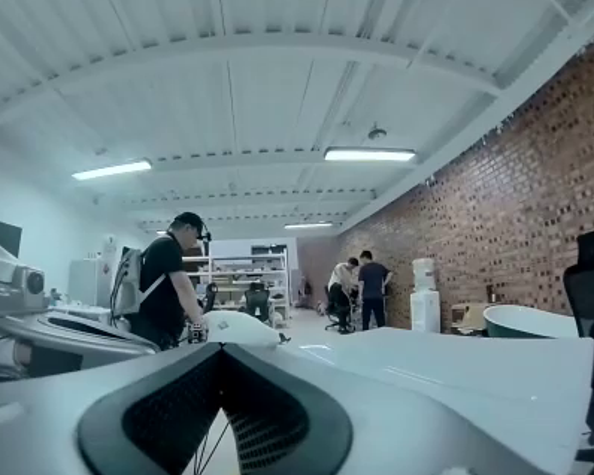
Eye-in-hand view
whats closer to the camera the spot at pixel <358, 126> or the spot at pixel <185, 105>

The spot at pixel <185, 105>.

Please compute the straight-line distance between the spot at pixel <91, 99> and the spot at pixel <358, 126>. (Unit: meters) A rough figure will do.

Around 3.2 m.

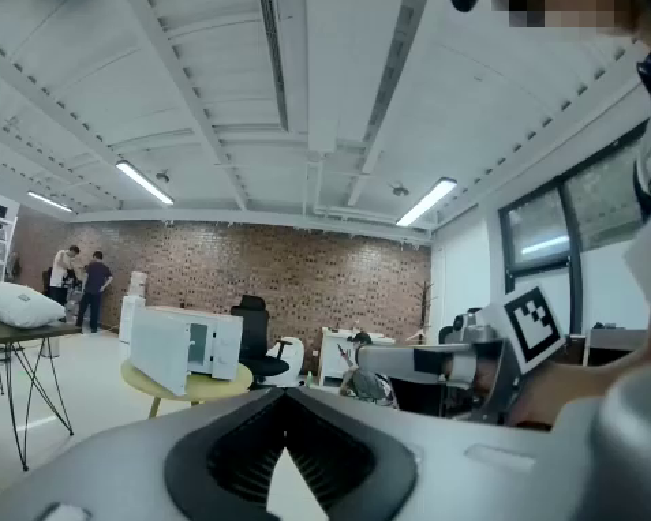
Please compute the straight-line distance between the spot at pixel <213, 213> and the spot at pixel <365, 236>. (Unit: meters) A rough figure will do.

Around 2.9 m.

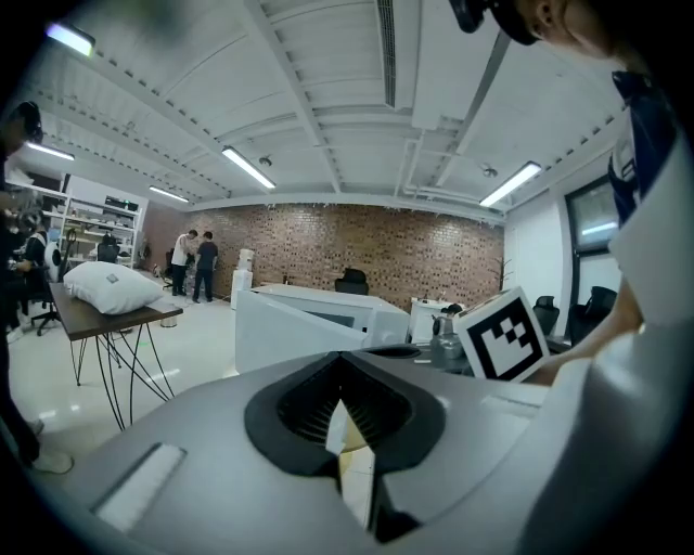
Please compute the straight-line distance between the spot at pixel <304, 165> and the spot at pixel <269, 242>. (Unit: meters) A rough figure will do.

Around 1.8 m.

